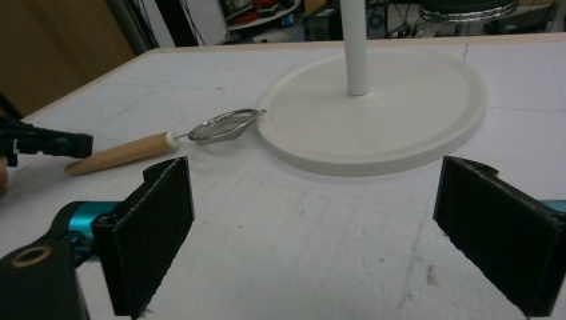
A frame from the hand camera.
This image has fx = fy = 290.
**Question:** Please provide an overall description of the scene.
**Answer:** Two black gripper pads frame a worn white tabletop marked with scuffs and faint lines. On the table are a small mesh strainer with a wooden handle and a round white base with a white pole rising from it. Various items of equipment and the seat of a stool are visible in the background.

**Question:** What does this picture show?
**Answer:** The picture shows a gripper's view of a white work surface holding a wire mesh strainer and a white pole on a circular base.

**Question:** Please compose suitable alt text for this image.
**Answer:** A small wooden-handled strainer lies beside a round white stand on a white table, viewed between two black gripper fingers.

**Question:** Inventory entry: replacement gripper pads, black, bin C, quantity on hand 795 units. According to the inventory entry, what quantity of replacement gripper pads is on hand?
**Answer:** 795 units

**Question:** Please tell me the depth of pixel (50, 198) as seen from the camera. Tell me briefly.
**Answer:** Around 11.2 in.

